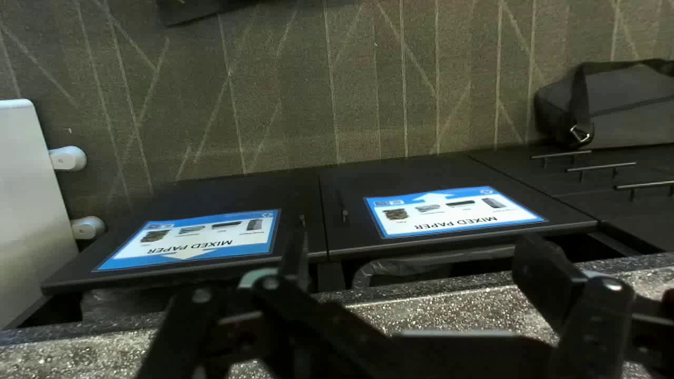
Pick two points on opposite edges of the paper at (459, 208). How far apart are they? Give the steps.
Actual span ≈ 27.4 cm
Endpoints: (373, 218), (517, 203)
Apparent span = sqrt((517 - 373)^2 + (218 - 203)^2) = 145 px
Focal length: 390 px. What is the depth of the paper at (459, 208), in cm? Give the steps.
Depth = focal length * actual span / apparent span = 390 * 27.4 / 145 = 73.7 cm
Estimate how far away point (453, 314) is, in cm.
46.3
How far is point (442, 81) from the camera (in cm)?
120.5
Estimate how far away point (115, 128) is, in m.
1.175
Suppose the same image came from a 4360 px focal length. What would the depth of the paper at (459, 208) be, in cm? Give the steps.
Depth = focal length * actual span / apparent span = 4360 * 27.4 / 145 = 823.9 cm
